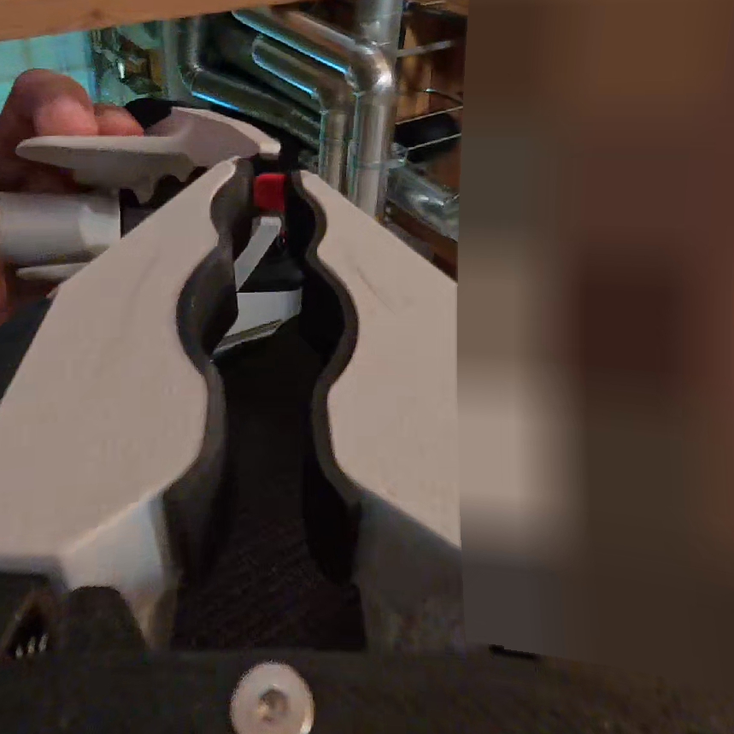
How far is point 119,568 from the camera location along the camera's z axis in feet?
0.22

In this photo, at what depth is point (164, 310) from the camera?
0.09 meters

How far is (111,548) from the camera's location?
0.07 metres

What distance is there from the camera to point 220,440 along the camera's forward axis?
7.7 cm

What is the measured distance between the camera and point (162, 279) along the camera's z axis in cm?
9.6

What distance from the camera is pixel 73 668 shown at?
0.06 m
